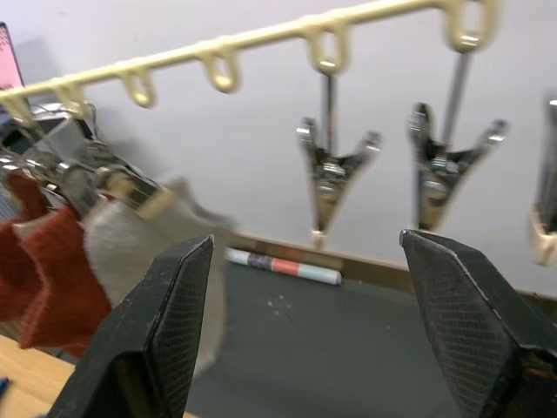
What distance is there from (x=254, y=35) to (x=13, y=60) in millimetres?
1202

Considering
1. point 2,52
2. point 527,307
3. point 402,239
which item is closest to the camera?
point 527,307

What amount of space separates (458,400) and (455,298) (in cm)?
2.1

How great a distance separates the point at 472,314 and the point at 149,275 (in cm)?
6.8

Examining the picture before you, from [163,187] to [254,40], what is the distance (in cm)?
8.7

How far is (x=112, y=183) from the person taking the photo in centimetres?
17.2

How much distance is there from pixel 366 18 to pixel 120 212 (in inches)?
5.65

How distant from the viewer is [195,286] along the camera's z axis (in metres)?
0.085

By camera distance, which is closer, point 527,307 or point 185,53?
point 527,307

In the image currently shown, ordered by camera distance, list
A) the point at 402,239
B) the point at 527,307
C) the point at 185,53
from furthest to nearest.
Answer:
1. the point at 185,53
2. the point at 402,239
3. the point at 527,307

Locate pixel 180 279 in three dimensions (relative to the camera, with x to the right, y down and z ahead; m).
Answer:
(-0.021, 0.016, 0.074)

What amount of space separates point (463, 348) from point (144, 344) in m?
0.062

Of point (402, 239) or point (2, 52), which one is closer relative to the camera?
point (402, 239)

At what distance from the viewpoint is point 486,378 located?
0.063 metres

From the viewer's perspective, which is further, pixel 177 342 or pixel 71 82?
pixel 71 82

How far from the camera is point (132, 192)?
0.569 ft

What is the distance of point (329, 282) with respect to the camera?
46.05 inches

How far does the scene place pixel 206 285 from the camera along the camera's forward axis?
9.8cm

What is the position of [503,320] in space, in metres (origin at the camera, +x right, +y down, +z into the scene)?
(0.042, 0.021, 0.063)

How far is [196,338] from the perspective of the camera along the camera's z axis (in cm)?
8.4

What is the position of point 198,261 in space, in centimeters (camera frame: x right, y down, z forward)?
(-2.1, 1.4, 9.0)

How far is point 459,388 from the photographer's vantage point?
70mm

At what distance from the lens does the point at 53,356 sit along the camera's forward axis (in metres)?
0.325
